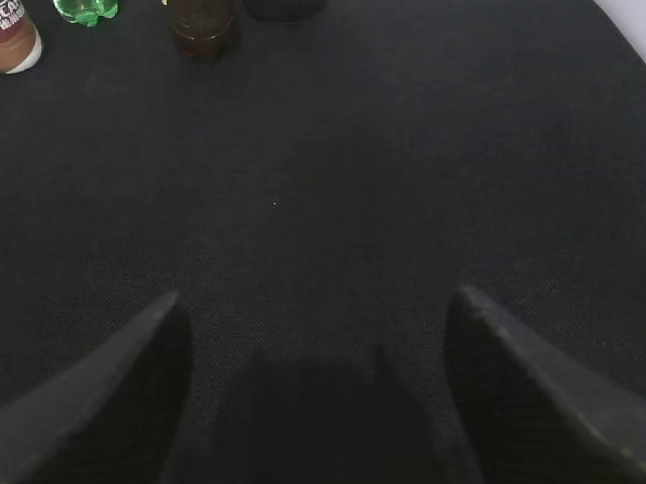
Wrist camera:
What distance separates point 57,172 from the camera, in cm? I'd say 31.8 centimetres.
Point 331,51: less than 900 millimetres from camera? yep
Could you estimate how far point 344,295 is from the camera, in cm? 26.8 centimetres, roughly.
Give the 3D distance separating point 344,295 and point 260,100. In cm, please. 16.3 centimetres or so.
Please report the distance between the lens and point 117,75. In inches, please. Depth: 14.6 inches.
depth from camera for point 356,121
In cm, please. It's roughly 34.1 centimetres from the lens.
